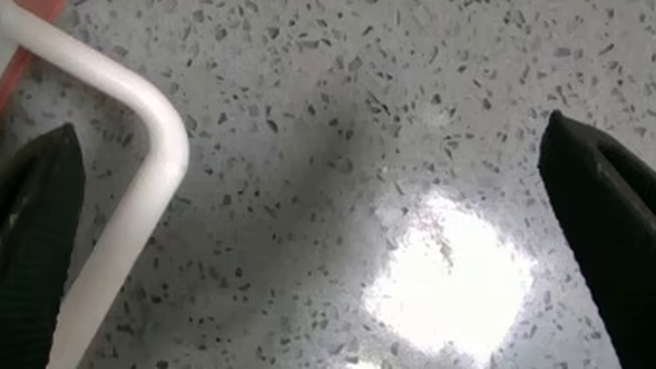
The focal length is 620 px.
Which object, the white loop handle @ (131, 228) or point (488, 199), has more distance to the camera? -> point (488, 199)
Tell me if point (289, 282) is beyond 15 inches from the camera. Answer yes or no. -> no
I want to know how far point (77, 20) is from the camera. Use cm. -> 16.6 centimetres
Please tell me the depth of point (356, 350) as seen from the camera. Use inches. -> 7.2 inches
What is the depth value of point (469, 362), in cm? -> 19.0 centimetres
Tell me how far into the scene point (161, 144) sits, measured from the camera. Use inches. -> 5.0 inches
